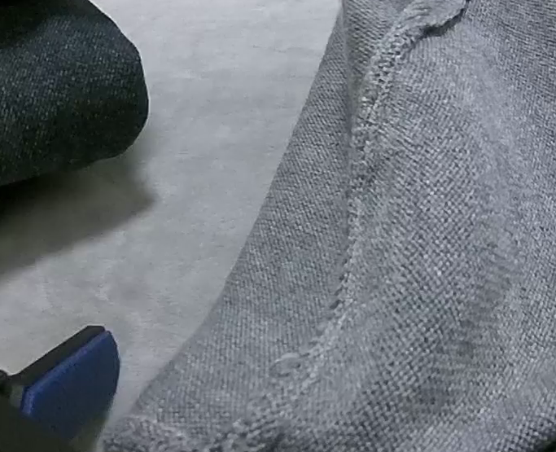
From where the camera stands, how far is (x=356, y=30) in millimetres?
138

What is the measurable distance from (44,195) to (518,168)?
14.8 cm

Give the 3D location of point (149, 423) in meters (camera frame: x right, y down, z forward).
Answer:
(-0.023, 0.035, 0.101)

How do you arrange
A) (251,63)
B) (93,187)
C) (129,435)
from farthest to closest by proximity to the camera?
(251,63) > (93,187) > (129,435)

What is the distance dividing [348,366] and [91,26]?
136mm

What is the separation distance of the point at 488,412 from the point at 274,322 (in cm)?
4.3

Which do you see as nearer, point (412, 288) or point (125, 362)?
point (412, 288)

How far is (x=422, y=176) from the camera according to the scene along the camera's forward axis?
0.369 ft

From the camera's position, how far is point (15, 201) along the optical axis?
0.19 metres

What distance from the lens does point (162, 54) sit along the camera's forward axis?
27.6 centimetres

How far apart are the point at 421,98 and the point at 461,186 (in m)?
0.02

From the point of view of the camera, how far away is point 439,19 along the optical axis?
13.9 centimetres

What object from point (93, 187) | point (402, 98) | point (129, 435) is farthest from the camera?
point (93, 187)

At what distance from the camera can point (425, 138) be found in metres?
0.12

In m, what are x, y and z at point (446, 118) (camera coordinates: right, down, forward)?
(0.034, -0.022, 0.119)

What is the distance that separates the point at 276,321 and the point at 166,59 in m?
0.19

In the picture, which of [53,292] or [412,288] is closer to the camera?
[412,288]

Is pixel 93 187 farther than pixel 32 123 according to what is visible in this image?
Yes

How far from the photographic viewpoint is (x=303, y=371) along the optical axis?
0.331 ft

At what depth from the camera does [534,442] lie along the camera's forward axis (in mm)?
84

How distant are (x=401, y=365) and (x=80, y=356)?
0.204ft

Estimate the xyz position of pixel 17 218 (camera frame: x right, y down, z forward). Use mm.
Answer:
(-84, -2, 183)

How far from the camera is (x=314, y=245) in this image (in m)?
0.12
